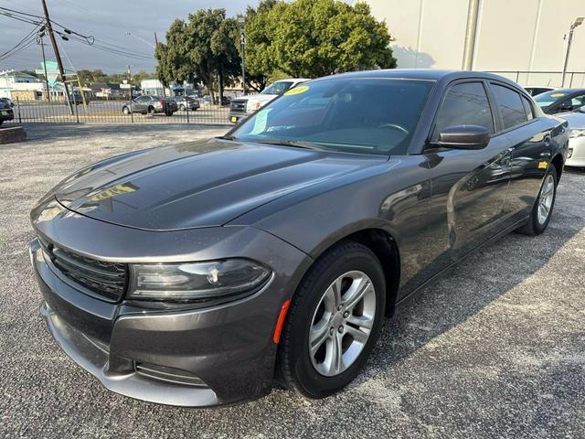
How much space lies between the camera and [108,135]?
1430 cm

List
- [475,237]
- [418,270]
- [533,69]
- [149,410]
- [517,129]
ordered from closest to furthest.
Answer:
[149,410] < [418,270] < [475,237] < [517,129] < [533,69]

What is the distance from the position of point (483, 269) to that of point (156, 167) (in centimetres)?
276

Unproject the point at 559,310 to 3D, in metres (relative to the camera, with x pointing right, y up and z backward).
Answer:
(1.85, -0.63, -2.99)

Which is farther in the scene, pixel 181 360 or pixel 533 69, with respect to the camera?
pixel 533 69

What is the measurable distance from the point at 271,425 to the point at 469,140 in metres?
1.83

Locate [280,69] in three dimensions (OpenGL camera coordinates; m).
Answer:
(-1.01, 12.27, -35.56)

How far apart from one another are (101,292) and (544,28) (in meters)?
49.7

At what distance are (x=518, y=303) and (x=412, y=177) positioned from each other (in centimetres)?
147

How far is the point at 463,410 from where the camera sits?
2035 millimetres

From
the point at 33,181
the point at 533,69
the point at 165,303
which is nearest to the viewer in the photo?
the point at 165,303

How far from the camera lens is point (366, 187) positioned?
2.08 metres

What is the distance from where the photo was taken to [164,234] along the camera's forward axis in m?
1.65

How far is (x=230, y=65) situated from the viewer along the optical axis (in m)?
48.0

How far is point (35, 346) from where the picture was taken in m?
2.55

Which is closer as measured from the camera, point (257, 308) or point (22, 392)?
point (257, 308)

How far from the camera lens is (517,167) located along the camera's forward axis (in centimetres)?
349

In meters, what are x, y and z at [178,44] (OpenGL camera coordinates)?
(-12.57, 19.34, -47.88)

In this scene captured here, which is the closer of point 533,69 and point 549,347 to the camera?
point 549,347

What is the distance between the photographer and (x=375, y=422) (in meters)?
1.96

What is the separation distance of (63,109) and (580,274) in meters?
43.4

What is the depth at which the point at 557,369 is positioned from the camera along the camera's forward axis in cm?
234

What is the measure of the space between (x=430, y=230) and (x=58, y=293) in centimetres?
193
